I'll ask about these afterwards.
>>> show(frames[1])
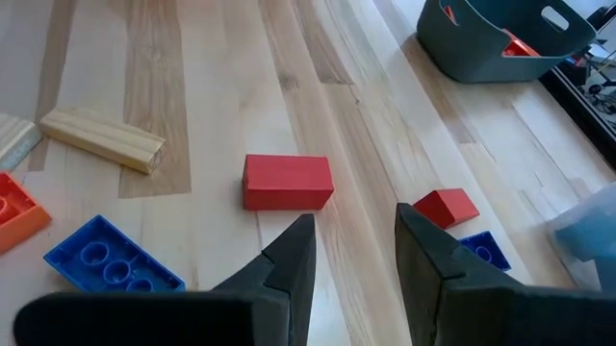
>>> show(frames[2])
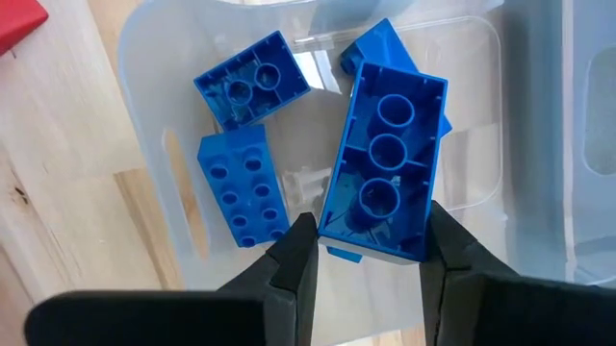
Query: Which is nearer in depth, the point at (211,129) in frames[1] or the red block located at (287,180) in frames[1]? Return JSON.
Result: {"result": "red block located at (287,180) in frames[1]"}
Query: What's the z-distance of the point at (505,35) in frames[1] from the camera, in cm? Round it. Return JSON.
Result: {"result_cm": 32}
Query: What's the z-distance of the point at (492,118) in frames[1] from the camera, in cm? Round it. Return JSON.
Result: {"result_cm": 37}
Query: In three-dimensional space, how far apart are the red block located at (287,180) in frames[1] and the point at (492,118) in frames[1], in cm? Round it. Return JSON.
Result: {"result_cm": 29}
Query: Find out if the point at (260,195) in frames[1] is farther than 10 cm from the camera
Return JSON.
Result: {"result": true}
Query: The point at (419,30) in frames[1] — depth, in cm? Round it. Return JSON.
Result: {"result_cm": 42}
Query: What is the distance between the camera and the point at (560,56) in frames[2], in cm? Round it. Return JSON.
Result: {"result_cm": 17}
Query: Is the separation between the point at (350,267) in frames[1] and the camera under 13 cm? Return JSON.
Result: {"result": false}
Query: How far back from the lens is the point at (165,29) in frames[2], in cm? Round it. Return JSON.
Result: {"result_cm": 17}
